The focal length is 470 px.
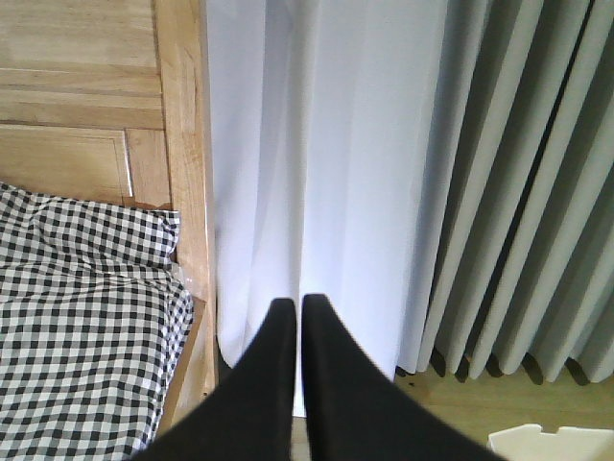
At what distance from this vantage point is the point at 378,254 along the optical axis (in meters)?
0.970

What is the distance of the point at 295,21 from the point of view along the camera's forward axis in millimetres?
796

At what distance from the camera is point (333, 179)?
0.896 meters

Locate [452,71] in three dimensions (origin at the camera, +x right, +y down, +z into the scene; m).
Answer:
(0.296, -0.264, 0.909)

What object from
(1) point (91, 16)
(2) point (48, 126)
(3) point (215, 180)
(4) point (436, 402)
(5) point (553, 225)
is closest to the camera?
(1) point (91, 16)

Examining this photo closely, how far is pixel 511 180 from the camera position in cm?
101.5

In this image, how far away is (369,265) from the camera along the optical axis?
980 millimetres

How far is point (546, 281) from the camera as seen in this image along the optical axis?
1156 mm

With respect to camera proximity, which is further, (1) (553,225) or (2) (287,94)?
(1) (553,225)

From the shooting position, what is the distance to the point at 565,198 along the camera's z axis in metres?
1.064

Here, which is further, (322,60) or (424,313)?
(424,313)

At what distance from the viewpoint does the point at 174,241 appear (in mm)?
848

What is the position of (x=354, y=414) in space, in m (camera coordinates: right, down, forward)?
(0.008, 0.029, 0.069)

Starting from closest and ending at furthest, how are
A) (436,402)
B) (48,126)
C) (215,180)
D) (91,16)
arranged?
(91,16)
(48,126)
(215,180)
(436,402)

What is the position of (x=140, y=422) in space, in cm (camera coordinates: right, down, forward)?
(-18.8, 25.5, 58.0)

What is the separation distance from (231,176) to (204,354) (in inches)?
14.56

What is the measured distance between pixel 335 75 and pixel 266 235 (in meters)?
0.345

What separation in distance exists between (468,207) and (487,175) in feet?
0.265

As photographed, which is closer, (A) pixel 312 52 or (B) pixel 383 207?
(A) pixel 312 52

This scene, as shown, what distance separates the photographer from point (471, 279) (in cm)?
116.5

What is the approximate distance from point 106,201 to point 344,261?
1.548ft

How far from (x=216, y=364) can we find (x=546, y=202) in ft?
2.615

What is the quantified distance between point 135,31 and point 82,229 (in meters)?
0.328
